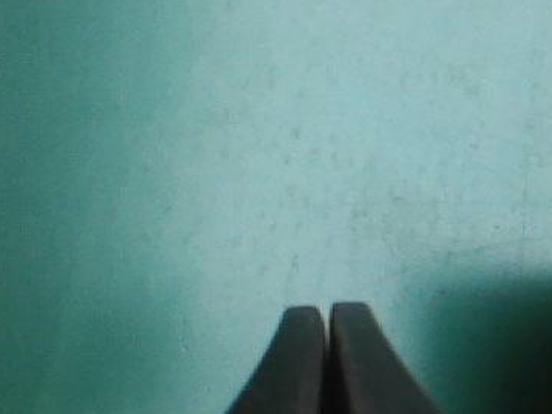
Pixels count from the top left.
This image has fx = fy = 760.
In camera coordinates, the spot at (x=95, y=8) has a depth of 25.7 centimetres.
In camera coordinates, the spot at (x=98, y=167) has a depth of 25.1 centimetres.
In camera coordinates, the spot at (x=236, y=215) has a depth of 26.1 centimetres.
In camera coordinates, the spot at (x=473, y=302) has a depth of 27.8 centimetres.
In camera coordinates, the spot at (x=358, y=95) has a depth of 27.7 centimetres.
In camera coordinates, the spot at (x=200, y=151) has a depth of 26.0 centimetres.
